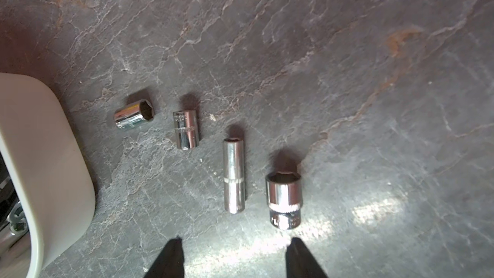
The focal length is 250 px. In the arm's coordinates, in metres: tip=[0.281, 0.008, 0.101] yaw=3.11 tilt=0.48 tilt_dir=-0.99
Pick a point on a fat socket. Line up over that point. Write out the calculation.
Fat socket: pixel (283, 199)
Where the gripper would land: (265, 184)
Offset right in the image ≈ 0.012 m
Offset up in the image ≈ -0.007 m
Image right, in the arm's axes = (cos(yaw), sin(yaw)) = (cos(3.11), sin(3.11)) = (-1.000, 0.032)
Image up, in the arm's axes = (-sin(yaw), cos(yaw)) = (-0.032, -1.000)
Move = offset right * image right + offset up * image up = 0.012 * (-1.000, 0.032) + (-0.007) * (-0.032, -1.000) = (-0.012, 0.007) m
Goal = tip + move = (0.281, 0.008) + (-0.012, 0.007) = (0.269, 0.015) m
Distance to move = sqrt((-0.012)^2 + 0.007^2) = 0.014 m
Lined up before moving (within 0.02 m)? 0.014 < 0.02, so yes
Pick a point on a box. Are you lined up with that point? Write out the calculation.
Box: pixel (50, 139)
Where the gripper would land: (265, 184)
Offset right in the image ≈ -0.163 m
Offset up in the image ≈ 0.021 m
Image right, in the arm's axes = (cos(yaw), sin(yaw)) = (cos(3.11), sin(3.11)) = (-1.000, 0.032)
Image up, in the arm's axes = (-sin(yaw), cos(yaw)) = (-0.032, -1.000)
Move = offset right * image right + offset up * image up = -0.163 * (-1.000, 0.032) + 0.021 * (-0.032, -1.000) = (0.162, -0.026) m
Goal = tip + move = (0.281, 0.008) + (0.162, -0.026) = (0.443, -0.018) m
Distance to move = sqrt(0.162^2 + (-0.026)^2) = 0.164 m
Lined up (within 0.02 m)? 0.164 >= 0.02, so no
